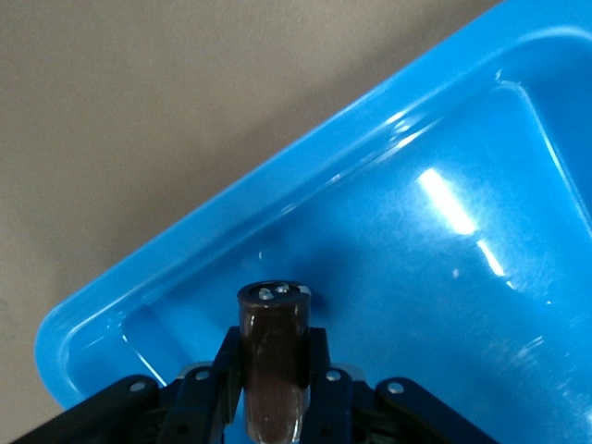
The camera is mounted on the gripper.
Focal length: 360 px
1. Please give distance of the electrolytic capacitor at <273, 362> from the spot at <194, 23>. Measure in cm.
13.5 cm
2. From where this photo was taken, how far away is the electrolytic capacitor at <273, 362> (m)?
It's about 0.136 m away.
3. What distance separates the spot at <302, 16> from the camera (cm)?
I'd say 13.7 cm.
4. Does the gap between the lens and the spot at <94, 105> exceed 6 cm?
yes
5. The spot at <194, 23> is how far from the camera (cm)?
It's about 13.9 cm away.
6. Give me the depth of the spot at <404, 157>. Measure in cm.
About 14.5 cm from the camera.
